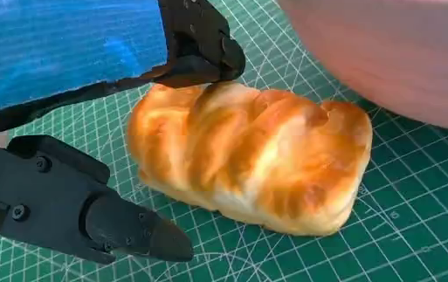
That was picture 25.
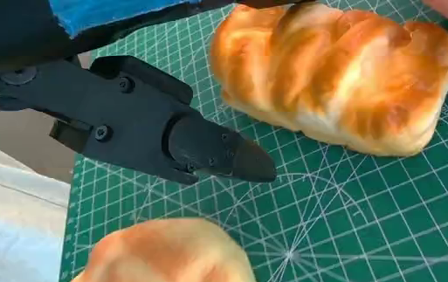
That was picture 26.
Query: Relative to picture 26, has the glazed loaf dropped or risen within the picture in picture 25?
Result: dropped
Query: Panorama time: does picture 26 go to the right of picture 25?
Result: no
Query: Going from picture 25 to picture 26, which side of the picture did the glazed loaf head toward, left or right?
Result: right
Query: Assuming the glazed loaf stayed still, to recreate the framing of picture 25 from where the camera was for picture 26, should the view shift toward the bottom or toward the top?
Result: toward the top
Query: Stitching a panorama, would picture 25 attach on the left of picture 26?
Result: no
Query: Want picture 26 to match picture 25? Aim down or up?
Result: up
